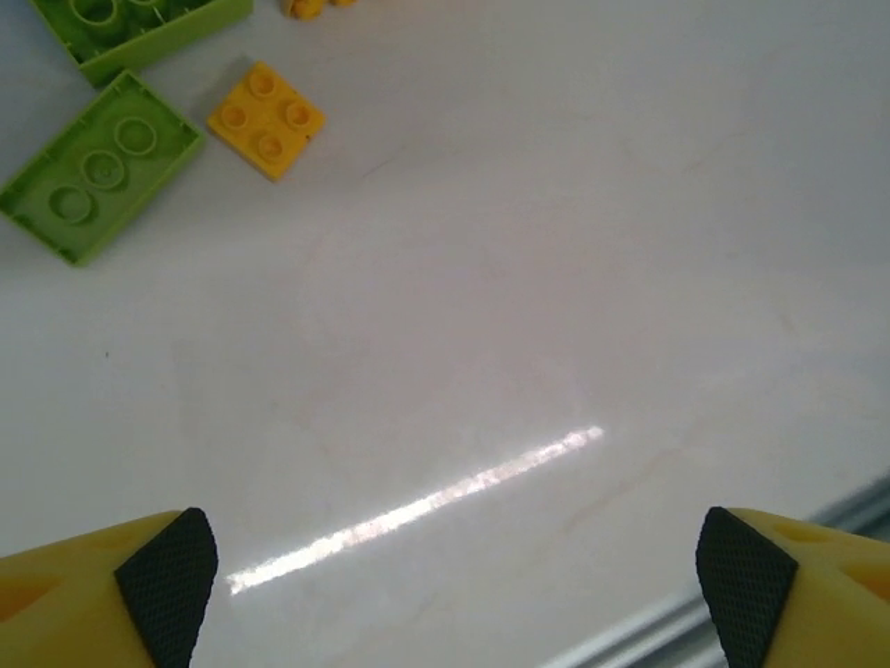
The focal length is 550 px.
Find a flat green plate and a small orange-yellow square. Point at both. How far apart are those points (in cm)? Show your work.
Flat green plate: at (98, 169), depth ≈ 18.6 cm
Small orange-yellow square: at (267, 117), depth ≈ 20.3 cm
Gap across the image ≈ 5.8 cm
Depth gap = 20.3 − 18.6 = 1.7 cm
Straight-line distance = √(gap across the image² + depth gap²) = √(5.8² + 1.7²) = 6.0 cm
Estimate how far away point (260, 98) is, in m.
0.20
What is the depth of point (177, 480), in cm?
21.0
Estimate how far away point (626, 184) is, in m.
0.27
